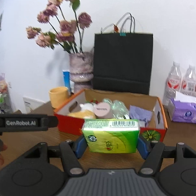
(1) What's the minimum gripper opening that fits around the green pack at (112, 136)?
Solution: About 5.7 cm
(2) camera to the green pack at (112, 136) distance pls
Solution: About 12.2 cm
